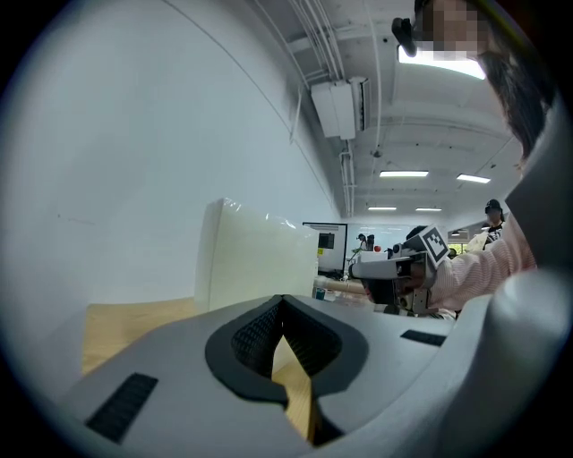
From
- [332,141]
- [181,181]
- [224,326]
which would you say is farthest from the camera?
[332,141]

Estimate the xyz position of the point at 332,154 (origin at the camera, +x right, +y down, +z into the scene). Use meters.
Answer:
(1.080, -1.719, 2.776)

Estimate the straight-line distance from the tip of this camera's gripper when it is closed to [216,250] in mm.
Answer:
84

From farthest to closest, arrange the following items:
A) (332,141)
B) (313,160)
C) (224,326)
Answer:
(332,141)
(313,160)
(224,326)

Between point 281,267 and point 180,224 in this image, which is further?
point 180,224

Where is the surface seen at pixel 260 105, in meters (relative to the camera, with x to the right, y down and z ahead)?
(-0.170, -0.863, 0.735)

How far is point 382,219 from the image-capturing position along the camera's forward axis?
13.094 feet

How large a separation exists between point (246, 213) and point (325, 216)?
8.315ft

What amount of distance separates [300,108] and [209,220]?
1.947 meters

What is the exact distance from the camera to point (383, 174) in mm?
2387

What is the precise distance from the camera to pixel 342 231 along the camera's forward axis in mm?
1093

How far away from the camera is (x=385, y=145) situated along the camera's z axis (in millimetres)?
2210

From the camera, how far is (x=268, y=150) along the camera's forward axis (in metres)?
0.871

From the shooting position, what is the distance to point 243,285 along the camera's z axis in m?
0.151

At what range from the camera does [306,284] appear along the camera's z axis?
0.897 feet

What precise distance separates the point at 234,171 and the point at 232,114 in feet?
1.059

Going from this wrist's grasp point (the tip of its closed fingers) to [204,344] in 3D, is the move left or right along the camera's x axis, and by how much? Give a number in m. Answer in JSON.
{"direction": "left", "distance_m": 0.050}

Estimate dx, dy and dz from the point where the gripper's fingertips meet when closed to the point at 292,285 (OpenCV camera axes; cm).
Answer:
(0.4, 5.0, 12.3)

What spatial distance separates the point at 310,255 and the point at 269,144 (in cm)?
91.6

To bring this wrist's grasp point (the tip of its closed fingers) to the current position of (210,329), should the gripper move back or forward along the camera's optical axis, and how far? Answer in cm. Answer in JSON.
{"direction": "back", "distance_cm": 5.2}

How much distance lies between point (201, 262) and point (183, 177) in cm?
46.8

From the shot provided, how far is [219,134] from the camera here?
528 millimetres

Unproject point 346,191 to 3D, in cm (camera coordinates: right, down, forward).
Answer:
(155.9, -94.6, 319.2)

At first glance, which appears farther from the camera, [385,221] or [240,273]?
[385,221]

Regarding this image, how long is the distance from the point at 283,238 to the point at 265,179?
0.768 metres

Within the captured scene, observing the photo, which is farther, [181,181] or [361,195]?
[361,195]

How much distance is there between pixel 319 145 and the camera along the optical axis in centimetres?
205.8
